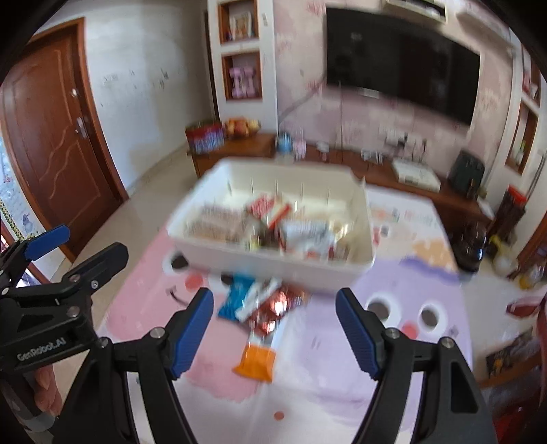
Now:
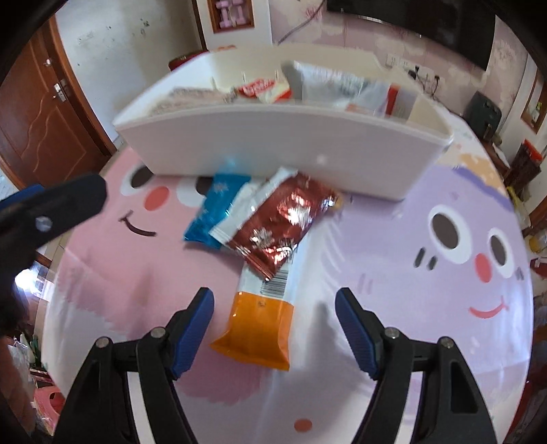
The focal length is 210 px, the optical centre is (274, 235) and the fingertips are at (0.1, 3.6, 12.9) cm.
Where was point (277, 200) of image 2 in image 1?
[269, 301]
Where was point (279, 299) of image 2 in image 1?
[268, 348]
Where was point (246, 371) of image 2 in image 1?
[249, 383]
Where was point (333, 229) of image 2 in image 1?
[301, 312]
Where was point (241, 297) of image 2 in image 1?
[249, 347]
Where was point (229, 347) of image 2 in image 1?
[242, 370]
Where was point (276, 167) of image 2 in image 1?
[270, 277]
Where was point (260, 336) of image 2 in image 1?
[258, 366]
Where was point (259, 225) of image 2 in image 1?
[260, 312]
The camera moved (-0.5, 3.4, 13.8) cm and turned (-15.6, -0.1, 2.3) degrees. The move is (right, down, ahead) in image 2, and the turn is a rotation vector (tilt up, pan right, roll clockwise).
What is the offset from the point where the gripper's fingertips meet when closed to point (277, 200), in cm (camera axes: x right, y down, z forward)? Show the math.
Same point in image 1: (269, 301)
Lens distortion: too large to triangulate
Depth: about 13.4 cm
Right of the camera = (x - centre x) * depth / focal length = (277 - 274) * 13.4 / 210 = 0.2 cm
Down from the camera = (y - centre y) * depth / focal length = (200 - 235) * 13.4 / 210 = -2.2 cm
From the fingertips = (right, down, depth) - fingertips = (0.2, -2.2, 13.4) - (0.1, 3.6, 12.9) = (0.1, -5.8, 0.5) cm
If I closed now, would that point be between the fingertips? no
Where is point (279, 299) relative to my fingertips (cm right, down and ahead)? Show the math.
Same point in image 1: (268, 348)
Lens distortion: too large to triangulate
Depth: about 12.1 cm
Right of the camera = (x - centre x) * depth / focal length = (279 - 274) * 12.1 / 210 = 0.3 cm
Down from the camera = (y - centre y) * depth / focal length = (299 - 235) * 12.1 / 210 = 3.7 cm
From the fingertips = (right, down, depth) - fingertips = (0.3, 3.7, 12.1) - (0.1, 3.6, 12.9) = (0.2, 0.1, -0.8) cm
If I closed now, would that point be between the fingertips? yes
